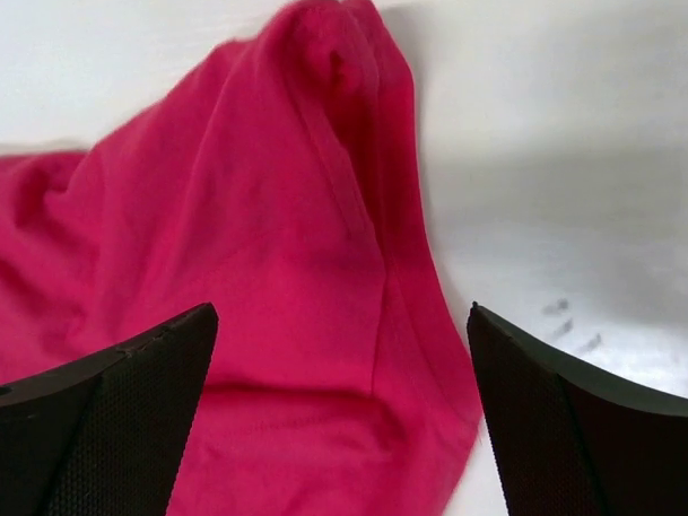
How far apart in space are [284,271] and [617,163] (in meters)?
0.143

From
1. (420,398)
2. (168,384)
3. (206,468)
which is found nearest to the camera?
(168,384)

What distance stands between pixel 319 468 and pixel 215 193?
148 mm

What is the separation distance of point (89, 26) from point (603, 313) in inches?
10.30

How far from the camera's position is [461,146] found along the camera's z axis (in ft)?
0.592

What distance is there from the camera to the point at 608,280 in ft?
0.592

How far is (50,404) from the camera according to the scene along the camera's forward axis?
7.2 centimetres

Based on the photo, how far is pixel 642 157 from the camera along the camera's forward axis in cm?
16.6

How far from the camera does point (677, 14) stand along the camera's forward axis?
0.152 m

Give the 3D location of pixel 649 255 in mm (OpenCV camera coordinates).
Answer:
(124, -1, 174)

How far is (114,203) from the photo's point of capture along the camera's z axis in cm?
20.5

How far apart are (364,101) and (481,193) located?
0.203 ft

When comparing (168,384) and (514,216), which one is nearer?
(168,384)

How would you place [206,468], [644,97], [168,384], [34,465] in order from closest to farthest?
[34,465] → [168,384] → [644,97] → [206,468]

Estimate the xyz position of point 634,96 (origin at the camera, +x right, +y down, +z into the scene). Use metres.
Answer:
(0.109, -0.061, 0.162)

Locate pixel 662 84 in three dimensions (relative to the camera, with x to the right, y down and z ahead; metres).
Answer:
(0.118, -0.064, 0.158)

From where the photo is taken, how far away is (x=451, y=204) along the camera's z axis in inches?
7.38

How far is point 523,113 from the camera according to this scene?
0.172 metres

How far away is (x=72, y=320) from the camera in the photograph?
240 mm

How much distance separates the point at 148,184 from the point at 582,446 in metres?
0.188

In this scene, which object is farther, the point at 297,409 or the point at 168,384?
the point at 297,409

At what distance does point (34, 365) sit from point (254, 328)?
13.9cm
